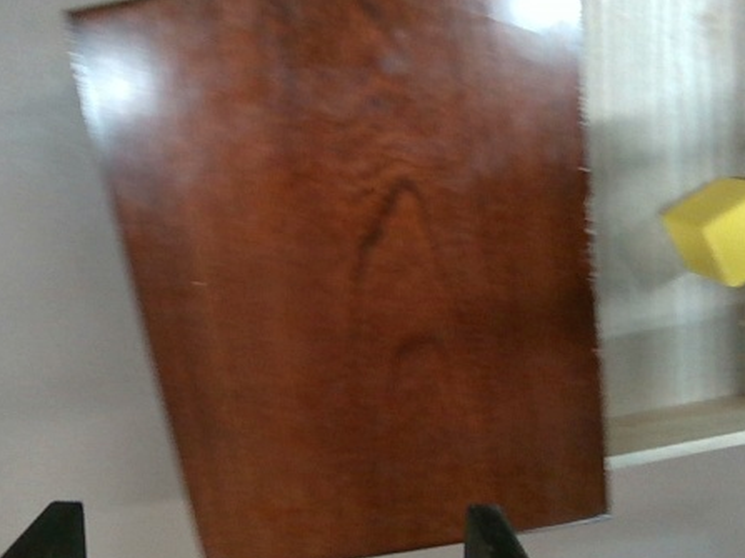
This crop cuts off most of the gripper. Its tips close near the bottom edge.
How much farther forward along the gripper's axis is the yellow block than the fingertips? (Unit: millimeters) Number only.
246

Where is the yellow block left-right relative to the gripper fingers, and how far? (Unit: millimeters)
right by 270

